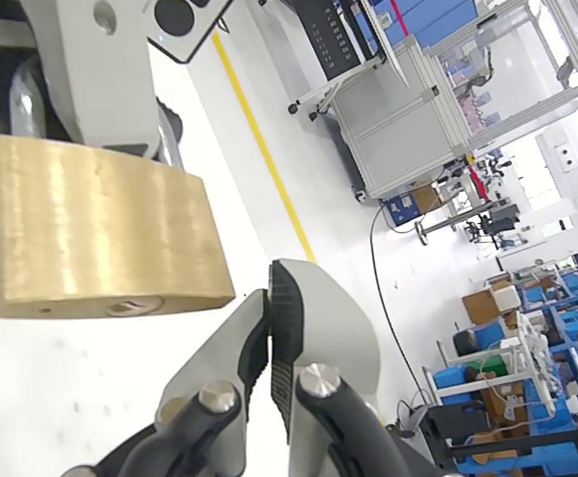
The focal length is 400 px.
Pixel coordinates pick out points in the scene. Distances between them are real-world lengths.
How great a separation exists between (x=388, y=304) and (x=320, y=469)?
3.150m

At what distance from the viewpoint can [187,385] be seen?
88 millimetres

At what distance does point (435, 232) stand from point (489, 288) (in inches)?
41.91

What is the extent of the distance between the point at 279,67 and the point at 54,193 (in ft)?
10.940

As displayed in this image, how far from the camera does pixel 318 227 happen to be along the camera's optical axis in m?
2.598

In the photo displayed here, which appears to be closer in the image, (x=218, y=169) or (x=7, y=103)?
(x=7, y=103)

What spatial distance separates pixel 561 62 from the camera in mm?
2907

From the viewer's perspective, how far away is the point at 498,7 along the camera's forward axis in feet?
9.949

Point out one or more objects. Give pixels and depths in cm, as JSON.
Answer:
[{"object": "brass padlock", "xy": [103, 243], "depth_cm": 6.7}]

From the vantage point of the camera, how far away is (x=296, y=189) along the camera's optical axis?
8.430 feet

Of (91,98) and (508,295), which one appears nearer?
(91,98)

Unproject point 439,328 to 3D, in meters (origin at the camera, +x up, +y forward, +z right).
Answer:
(-0.886, 3.958, 1.512)

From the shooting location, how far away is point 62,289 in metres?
0.060

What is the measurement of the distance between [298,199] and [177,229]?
8.085ft

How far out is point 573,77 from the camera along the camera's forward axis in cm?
285.7

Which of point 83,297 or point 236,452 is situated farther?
point 236,452

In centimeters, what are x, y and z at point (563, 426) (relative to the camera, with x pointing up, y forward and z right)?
(-119.4, 247.3, 177.1)

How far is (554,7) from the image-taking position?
9.160 ft
